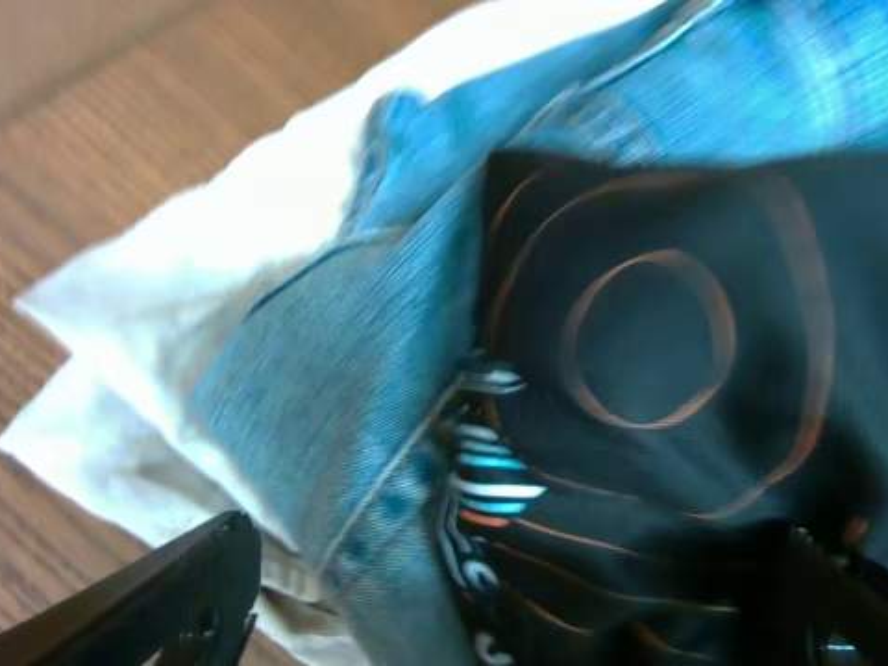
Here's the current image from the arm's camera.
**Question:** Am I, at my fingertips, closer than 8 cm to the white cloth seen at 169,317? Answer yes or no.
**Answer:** no

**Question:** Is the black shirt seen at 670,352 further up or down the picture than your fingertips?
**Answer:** up

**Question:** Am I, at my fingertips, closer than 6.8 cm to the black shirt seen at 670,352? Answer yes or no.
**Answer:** yes

